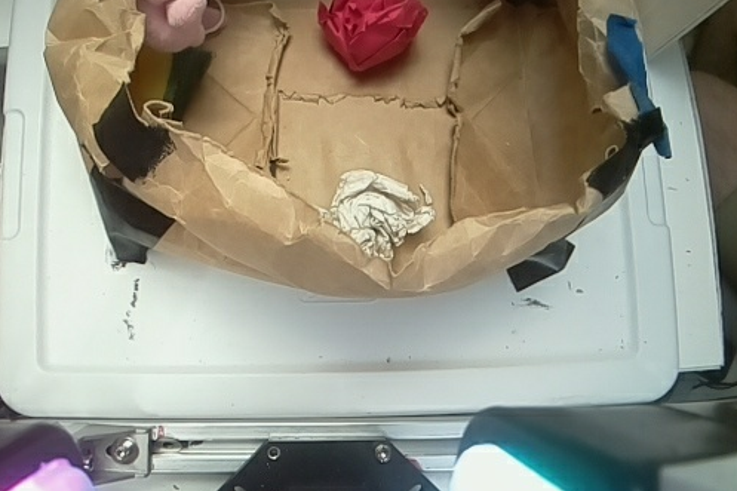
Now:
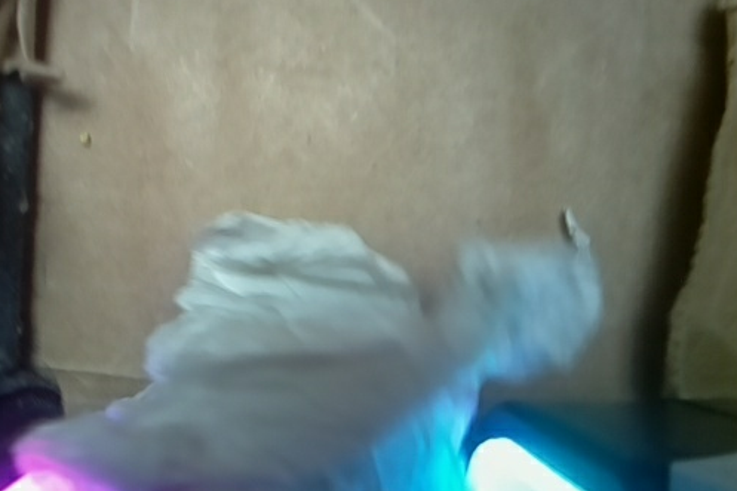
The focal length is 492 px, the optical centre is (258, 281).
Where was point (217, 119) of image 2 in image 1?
[324, 170]
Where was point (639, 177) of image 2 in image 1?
[439, 173]
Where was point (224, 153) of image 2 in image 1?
[327, 178]
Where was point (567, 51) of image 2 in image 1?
[414, 144]
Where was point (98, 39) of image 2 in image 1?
[290, 152]
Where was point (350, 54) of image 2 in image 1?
[357, 151]
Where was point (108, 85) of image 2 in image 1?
[294, 163]
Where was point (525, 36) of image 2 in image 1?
[402, 142]
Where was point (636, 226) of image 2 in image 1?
[441, 186]
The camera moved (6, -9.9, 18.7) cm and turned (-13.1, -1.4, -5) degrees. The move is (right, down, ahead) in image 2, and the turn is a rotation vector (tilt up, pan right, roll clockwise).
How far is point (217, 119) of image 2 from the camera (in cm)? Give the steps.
Match in image 1: (324, 170)
Lens distortion: small
With the camera's turn undone = (324, 170) rotated by (13.1, 1.4, 5) degrees = (358, 50)
Disparity in x = 358 - 217 = 141 px
Pixels from centre = 358 - 258 = 100 px
Depth = (focal length * move right - pixels from centre * move ahead) / disparity = (492 * 6 - 100 * 18.7) / 141 = (2952 - 1870) / 141 = 1082 / 141 = 7.7 cm
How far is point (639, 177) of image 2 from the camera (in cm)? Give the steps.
Match in image 1: (439, 173)
Lens distortion: too large to triangulate
Estimated depth: about 7.3 cm
